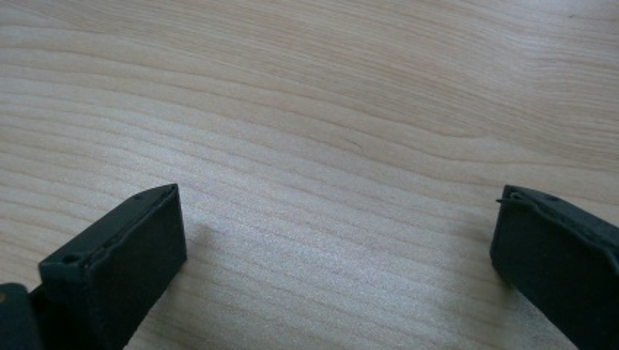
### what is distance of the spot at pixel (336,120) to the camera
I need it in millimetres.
About 118 millimetres.

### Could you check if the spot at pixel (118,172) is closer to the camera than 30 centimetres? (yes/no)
Yes.

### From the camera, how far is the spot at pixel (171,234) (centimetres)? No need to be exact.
About 7 centimetres.

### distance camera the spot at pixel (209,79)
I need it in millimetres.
About 127 millimetres.

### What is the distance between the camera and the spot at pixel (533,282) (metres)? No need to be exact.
About 0.07 metres.

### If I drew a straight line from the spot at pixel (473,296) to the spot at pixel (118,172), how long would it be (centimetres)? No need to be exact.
About 12 centimetres.

